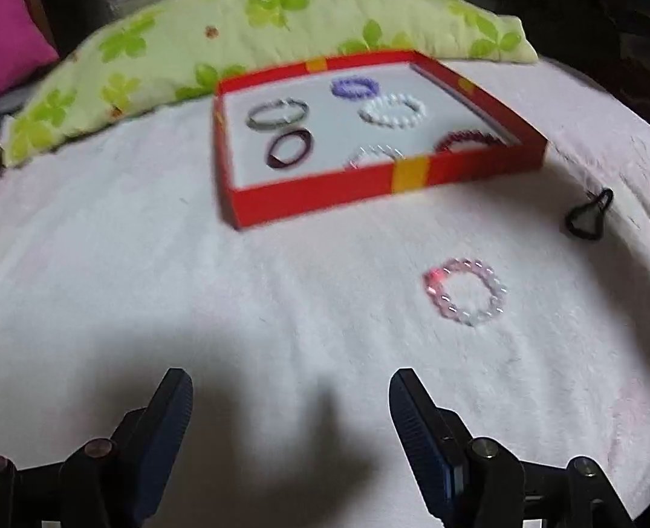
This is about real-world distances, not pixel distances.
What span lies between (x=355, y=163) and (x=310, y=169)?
3.6 cm

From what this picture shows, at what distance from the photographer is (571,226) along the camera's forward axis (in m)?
0.233

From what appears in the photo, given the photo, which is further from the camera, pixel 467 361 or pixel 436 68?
pixel 436 68

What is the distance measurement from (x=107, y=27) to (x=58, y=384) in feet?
2.023

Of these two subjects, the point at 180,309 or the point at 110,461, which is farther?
the point at 180,309

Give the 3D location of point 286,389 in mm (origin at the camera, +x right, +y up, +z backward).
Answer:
(-18, -62, -177)

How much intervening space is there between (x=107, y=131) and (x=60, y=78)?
0.163 metres

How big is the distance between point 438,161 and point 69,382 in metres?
0.287

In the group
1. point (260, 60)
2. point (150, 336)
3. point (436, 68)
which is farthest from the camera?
point (260, 60)

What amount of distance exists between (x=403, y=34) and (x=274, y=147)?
319 mm

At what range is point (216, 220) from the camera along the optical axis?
0.871ft

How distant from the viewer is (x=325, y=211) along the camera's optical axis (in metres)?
0.259

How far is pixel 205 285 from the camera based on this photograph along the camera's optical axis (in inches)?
8.79

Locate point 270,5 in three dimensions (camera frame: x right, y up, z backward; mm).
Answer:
(-69, 380, -444)

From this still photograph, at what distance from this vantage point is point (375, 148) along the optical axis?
0.305 m

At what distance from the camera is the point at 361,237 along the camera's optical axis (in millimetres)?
240

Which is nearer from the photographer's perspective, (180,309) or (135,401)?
(135,401)

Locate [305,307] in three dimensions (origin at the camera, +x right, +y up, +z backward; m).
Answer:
(-0.011, -0.024, -0.208)

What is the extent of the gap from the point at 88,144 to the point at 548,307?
535 mm

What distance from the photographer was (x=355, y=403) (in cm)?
17.0

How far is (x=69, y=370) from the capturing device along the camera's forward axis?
7.25 inches

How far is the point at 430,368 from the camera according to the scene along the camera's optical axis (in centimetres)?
17.8

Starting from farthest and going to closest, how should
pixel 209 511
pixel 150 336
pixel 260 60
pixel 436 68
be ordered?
1. pixel 260 60
2. pixel 436 68
3. pixel 150 336
4. pixel 209 511
